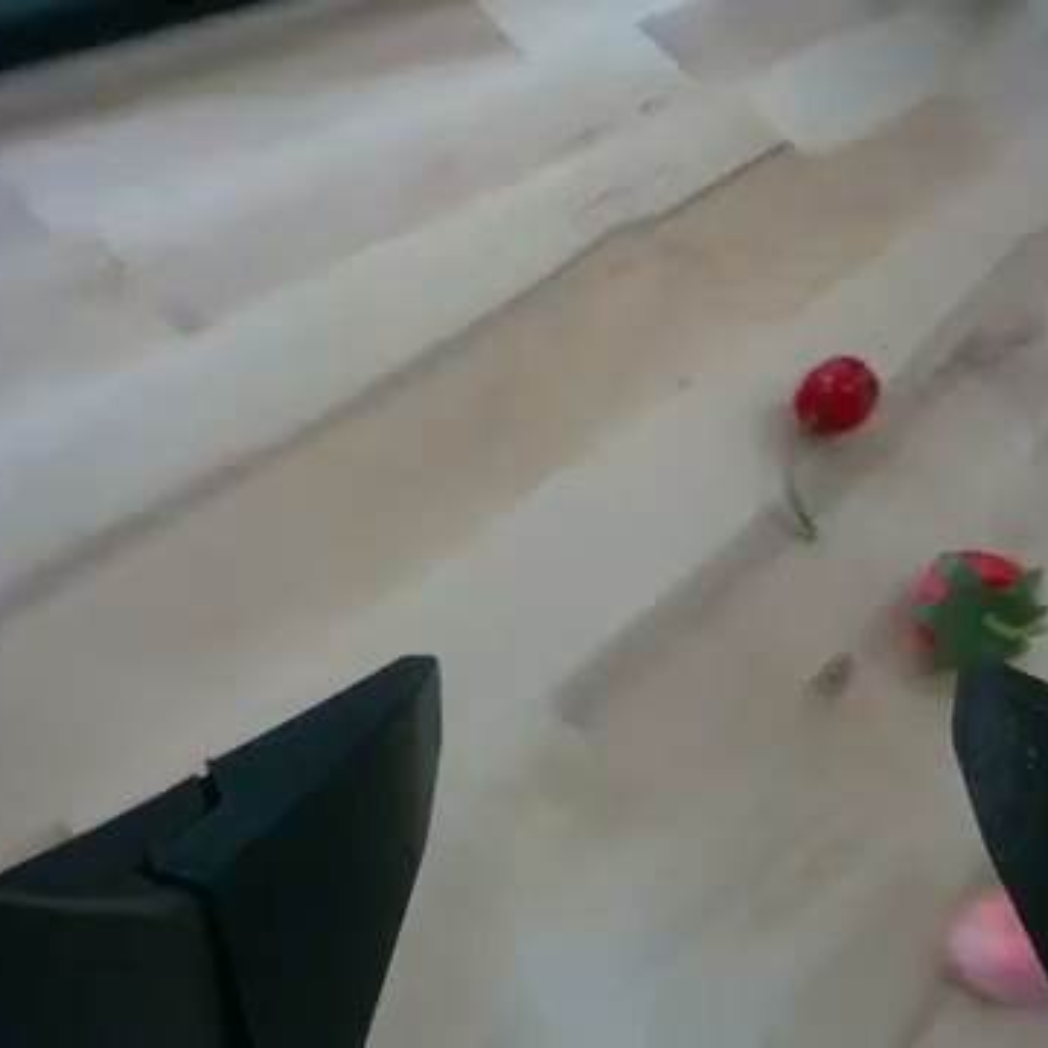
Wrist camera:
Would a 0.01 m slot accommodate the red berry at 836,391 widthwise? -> No
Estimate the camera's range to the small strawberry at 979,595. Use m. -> 0.255 m
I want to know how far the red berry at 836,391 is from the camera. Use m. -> 0.283 m
